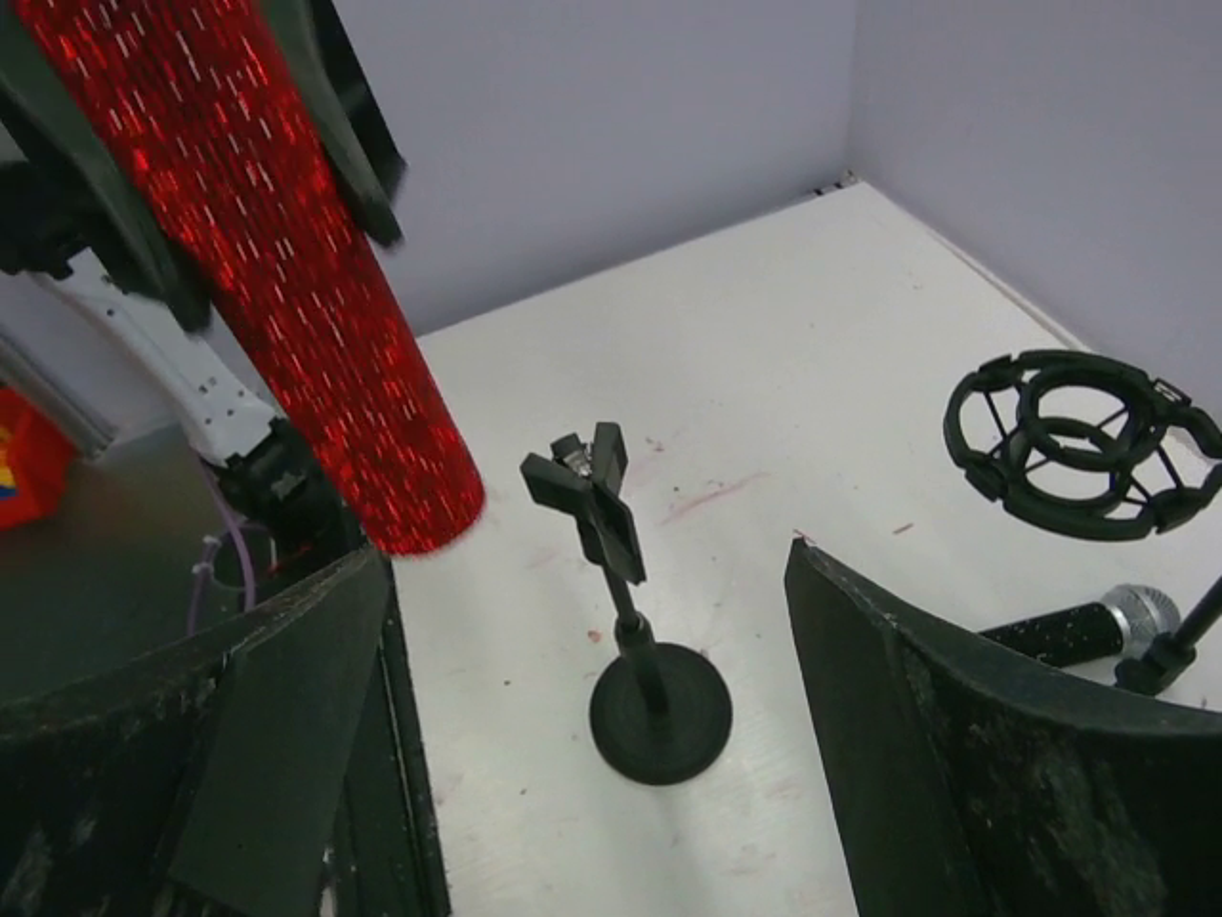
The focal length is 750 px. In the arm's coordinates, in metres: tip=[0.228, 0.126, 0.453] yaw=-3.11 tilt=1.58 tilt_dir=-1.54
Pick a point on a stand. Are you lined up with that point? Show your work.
Stand: at (659, 705)
Spot straight below the gripper: below the picture
Gap right in the picture: about -0.030 m
Gap up in the picture: about 0.144 m
Picture right, in the arm's axes = (cos(yaw), sin(yaw)) = (cos(-3.11), sin(-3.11)) = (-1.000, -0.032)
Picture up, in the arm's axes = (-sin(yaw), cos(yaw)) = (0.032, -1.000)
Move = gap right * picture right + gap up * picture up = -0.030 * (-1.000, -0.032) + 0.144 * (0.032, -1.000) = (0.035, -0.143) m
New position = tip + move = (0.228, 0.126) + (0.035, -0.143) = (0.263, -0.017) m
Distance to move = sqrt(0.035^2 + (-0.143)^2) = 0.147 m
Lined up (within 0.02 m)? 0.147 >= 0.02, so no
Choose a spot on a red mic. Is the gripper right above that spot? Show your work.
Red mic: at (184, 86)
Spot straight below the gripper: below the picture
Gap right in the picture: about -0.064 m
Gap up in the picture: about 0.064 m
Picture right, in the arm's axes = (cos(yaw), sin(yaw)) = (cos(-3.11), sin(-3.11)) = (-1.000, -0.032)
Picture up, in the arm's axes = (-sin(yaw), cos(yaw)) = (0.032, -1.000)
Move = gap right * picture right + gap up * picture up = -0.064 * (-1.000, -0.032) + 0.064 * (0.032, -1.000) = (0.066, -0.062) m
New position = tip + move = (0.228, 0.126) + (0.066, -0.062) = (0.294, 0.064) m
Distance to move = sqrt(0.066^2 + (-0.062)^2) = 0.091 m
Lined up (within 0.02 m)? 0.091 >= 0.02, so no
